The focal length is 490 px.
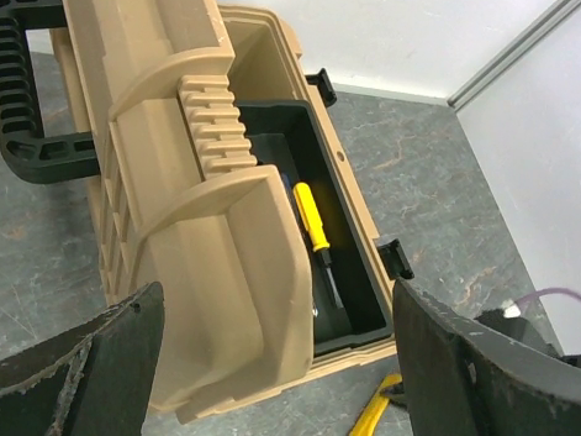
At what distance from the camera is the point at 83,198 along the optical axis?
0.58 m

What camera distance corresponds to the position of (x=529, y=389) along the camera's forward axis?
0.07 m

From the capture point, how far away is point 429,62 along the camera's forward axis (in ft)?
3.12

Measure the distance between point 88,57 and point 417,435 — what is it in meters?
0.24

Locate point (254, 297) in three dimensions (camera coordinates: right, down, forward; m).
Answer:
(-0.013, 0.028, 0.172)

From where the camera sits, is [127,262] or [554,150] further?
[554,150]

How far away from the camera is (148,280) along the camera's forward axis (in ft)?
0.64

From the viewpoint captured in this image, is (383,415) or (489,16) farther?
(489,16)

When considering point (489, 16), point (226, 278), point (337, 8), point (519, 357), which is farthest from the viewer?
point (489, 16)

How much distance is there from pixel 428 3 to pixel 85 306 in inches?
27.45

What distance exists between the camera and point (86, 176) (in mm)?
292

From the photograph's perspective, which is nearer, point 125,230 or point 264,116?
point 125,230

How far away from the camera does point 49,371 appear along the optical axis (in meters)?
0.08

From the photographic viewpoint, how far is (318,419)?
0.59 meters

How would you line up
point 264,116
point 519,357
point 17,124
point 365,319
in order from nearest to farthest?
point 519,357
point 17,124
point 365,319
point 264,116

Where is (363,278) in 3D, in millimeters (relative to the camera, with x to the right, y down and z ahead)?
(76, 64, 507)

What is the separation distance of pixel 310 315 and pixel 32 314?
1.438ft

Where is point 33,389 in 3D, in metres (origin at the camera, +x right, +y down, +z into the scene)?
(-0.039, 0.026, 0.072)

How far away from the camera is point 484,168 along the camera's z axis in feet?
3.38

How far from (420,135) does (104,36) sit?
2.681 feet

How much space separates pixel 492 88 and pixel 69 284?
0.90m

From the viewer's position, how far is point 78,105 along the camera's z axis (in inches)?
14.44
